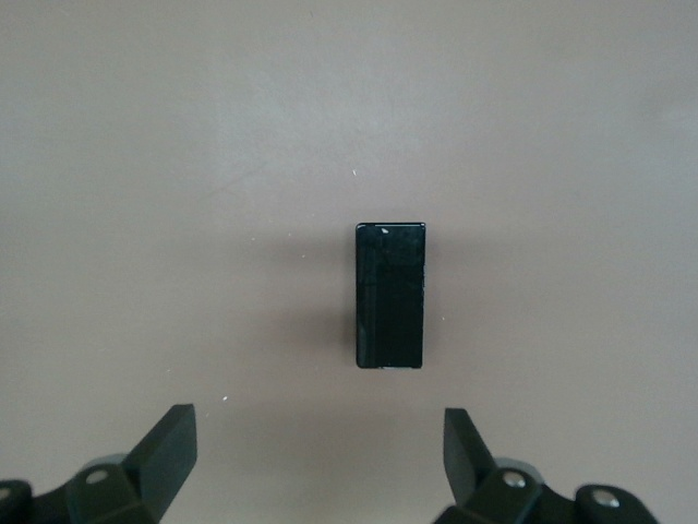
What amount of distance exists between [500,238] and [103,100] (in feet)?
1.370

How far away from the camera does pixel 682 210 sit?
0.437 m

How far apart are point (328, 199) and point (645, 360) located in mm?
395

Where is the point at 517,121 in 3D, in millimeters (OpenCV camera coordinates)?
(164, -141, 416)

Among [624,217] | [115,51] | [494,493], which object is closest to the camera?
[494,493]

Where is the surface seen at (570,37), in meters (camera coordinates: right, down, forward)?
(0.211, -0.217, 0.402)

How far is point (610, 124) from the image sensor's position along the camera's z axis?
41.8 cm

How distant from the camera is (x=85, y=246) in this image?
43.0 cm

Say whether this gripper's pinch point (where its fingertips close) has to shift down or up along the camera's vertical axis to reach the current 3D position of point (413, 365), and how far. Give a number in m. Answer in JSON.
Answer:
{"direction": "down", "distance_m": 0.049}

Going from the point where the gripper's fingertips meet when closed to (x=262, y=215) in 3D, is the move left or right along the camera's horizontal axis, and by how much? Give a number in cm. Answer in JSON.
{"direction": "left", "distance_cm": 8.0}

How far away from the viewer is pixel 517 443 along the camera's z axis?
484mm

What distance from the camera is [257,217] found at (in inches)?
16.91

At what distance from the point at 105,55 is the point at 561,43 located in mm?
436

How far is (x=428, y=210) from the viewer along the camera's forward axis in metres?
0.432

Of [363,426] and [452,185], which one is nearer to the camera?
[452,185]

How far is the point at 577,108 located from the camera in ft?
1.361

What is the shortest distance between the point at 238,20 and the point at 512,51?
0.262 metres

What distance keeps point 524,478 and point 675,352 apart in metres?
0.487

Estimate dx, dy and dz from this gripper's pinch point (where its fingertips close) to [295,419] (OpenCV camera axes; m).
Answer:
(-0.053, 0.115, 0.309)

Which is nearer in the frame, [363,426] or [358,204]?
[358,204]

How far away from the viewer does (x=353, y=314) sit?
45.2 centimetres

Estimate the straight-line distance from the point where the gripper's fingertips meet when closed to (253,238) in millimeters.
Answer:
297

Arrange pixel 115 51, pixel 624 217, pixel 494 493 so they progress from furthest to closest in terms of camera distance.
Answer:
1. pixel 624 217
2. pixel 115 51
3. pixel 494 493

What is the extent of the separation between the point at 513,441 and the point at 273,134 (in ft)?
1.407

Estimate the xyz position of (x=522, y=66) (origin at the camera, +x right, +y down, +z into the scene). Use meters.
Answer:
(0.166, -0.192, 0.406)

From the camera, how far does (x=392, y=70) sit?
1.327 feet

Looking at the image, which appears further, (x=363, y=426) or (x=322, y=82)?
(x=363, y=426)
